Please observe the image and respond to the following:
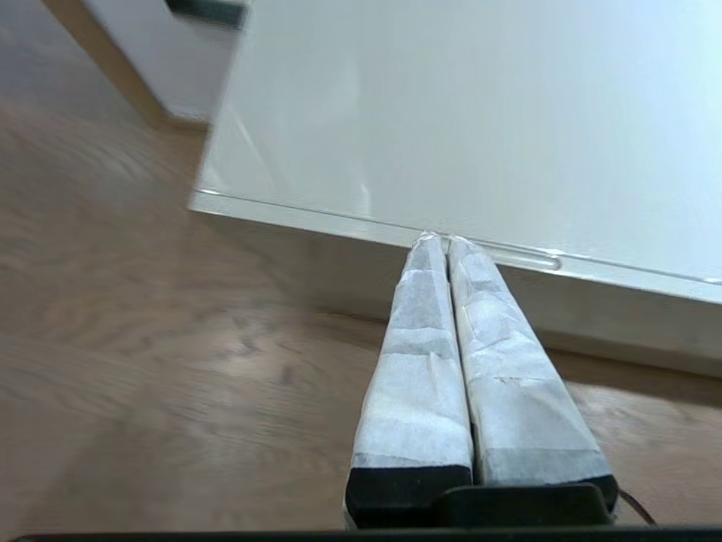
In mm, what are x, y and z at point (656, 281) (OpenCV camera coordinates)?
(283, 10, 447)

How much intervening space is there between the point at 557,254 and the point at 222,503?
2.794 feet

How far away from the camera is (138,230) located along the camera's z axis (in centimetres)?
114.4

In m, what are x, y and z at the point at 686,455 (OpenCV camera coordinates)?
(0.684, 0.387, 0.966)

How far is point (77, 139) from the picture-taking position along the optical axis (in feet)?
3.969

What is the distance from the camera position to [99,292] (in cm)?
110.8

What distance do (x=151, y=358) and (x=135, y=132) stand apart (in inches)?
21.38

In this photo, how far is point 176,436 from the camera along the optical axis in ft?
3.359

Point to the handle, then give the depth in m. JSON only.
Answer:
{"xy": [529, 260], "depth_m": 0.456}

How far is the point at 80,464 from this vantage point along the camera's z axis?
1.019 m

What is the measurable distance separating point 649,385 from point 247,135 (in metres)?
0.976

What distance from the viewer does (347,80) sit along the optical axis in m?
0.506

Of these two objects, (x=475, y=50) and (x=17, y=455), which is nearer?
(x=475, y=50)

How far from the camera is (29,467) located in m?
1.023

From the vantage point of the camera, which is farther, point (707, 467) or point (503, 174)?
point (707, 467)

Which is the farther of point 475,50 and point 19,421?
point 19,421

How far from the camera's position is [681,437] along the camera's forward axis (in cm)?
97.6

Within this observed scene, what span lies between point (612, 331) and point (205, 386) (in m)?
0.795
